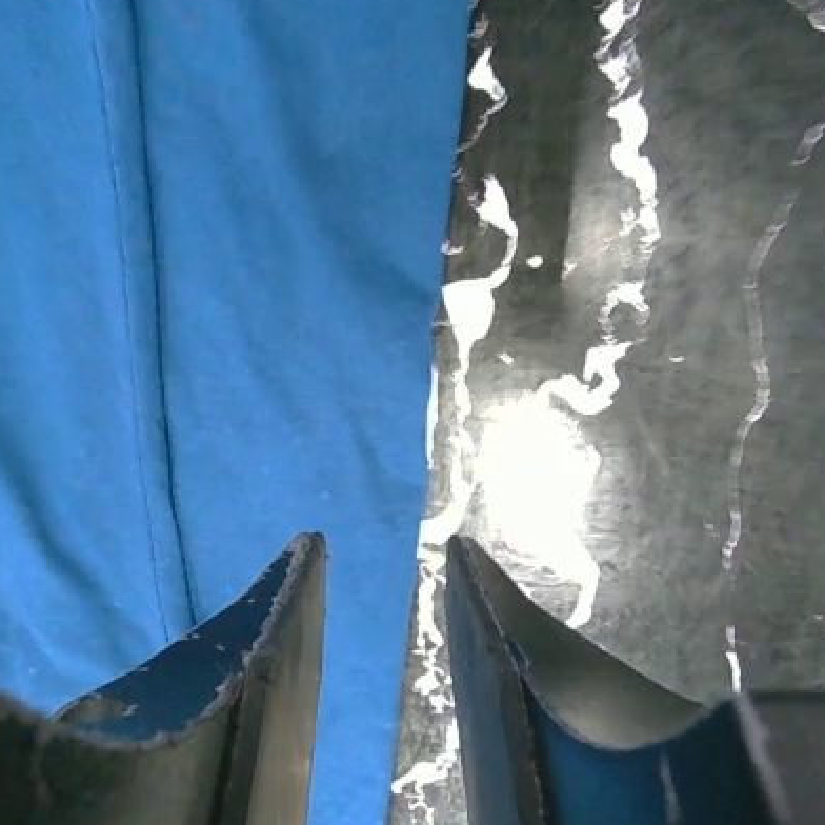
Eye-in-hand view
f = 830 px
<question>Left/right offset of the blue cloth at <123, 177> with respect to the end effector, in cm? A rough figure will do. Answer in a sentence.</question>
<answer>The left-right offset of the blue cloth at <123, 177> with respect to the end effector is 7 cm to the left.</answer>
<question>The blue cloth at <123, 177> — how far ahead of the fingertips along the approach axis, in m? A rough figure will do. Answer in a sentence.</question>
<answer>The forward distance from the fingertips along the gripper's axis to the blue cloth at <123, 177> is 0.13 m.</answer>
